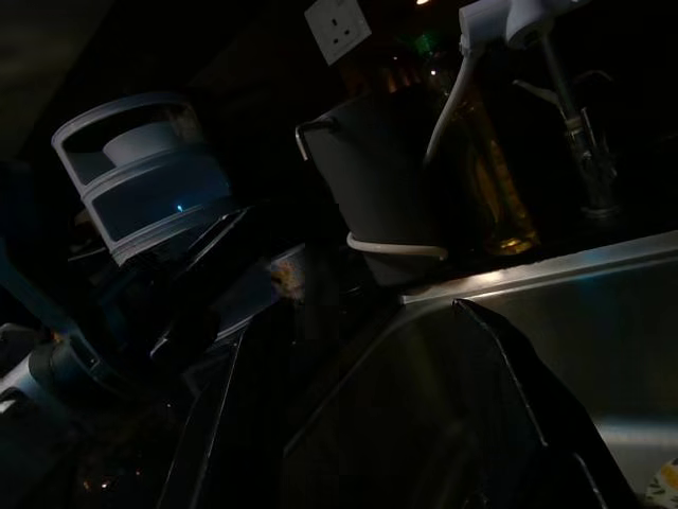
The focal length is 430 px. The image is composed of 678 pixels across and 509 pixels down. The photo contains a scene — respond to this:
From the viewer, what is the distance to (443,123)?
0.439 m

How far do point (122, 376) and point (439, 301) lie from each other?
39.3 cm

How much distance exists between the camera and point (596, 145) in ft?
1.380

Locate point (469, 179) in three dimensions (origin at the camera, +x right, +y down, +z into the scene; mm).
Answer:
(156, -79, 505)

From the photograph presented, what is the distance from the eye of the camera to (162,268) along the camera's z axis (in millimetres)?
201

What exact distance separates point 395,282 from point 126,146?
47.7cm

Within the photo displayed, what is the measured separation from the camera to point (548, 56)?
41.1 centimetres

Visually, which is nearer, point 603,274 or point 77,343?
point 77,343

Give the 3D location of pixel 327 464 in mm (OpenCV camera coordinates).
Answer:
(-9, 201, 393)

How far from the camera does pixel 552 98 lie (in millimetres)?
435

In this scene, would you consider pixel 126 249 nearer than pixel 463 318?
No

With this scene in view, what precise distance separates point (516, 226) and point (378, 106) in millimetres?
211

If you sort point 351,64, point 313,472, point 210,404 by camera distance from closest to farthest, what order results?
point 210,404, point 313,472, point 351,64

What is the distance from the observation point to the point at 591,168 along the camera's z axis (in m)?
0.427

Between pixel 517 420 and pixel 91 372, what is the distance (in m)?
0.185

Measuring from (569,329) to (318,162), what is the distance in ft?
1.142

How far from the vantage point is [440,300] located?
1.674 feet

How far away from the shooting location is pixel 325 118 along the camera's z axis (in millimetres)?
500

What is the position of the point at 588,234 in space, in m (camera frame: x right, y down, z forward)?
(0.257, -0.012, 0.437)

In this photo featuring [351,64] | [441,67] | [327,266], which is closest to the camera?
[441,67]

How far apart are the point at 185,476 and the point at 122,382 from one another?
150mm

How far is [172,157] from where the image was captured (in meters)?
0.697

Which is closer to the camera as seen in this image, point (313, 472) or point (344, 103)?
point (313, 472)
